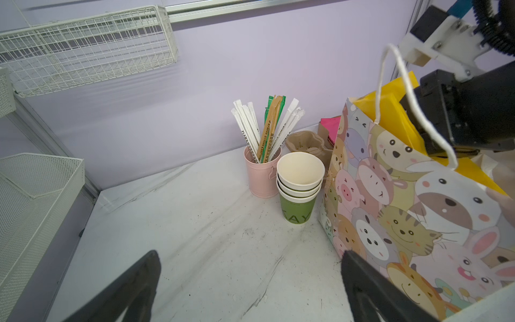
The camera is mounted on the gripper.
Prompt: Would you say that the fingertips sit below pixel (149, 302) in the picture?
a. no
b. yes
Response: a

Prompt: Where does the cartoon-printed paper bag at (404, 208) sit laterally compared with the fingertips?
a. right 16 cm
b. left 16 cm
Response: a

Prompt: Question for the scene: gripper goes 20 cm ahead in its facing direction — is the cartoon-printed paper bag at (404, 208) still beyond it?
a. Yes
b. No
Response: b

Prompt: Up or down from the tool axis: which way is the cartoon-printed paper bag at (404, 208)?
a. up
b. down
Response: b

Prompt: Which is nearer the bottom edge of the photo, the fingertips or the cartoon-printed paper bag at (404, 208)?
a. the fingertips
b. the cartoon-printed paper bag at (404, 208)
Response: a

